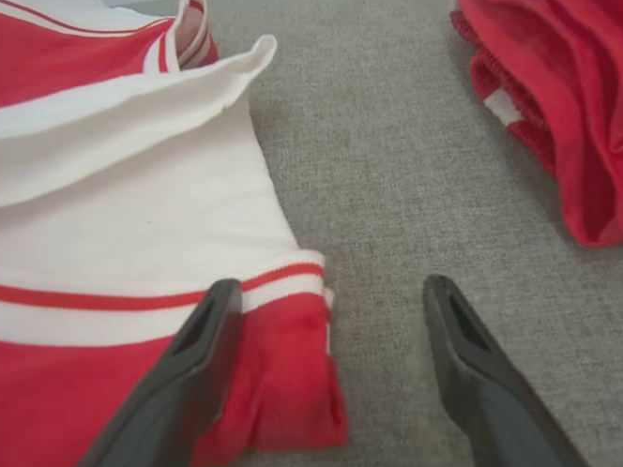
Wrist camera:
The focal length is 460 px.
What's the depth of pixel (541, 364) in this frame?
Roughly 9.6 cm from the viewpoint.
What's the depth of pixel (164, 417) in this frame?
Roughly 7.1 cm from the viewpoint.
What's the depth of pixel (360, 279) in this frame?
Roughly 11.5 cm from the viewpoint.
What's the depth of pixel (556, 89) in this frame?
Roughly 11.2 cm from the viewpoint.
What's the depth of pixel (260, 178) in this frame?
Roughly 14.6 cm from the viewpoint.
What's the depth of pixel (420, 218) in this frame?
Roughly 12.7 cm from the viewpoint.
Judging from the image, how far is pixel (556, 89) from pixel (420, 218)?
Roughly 4.5 cm in a straight line.
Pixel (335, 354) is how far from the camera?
It's 10.2 cm away.
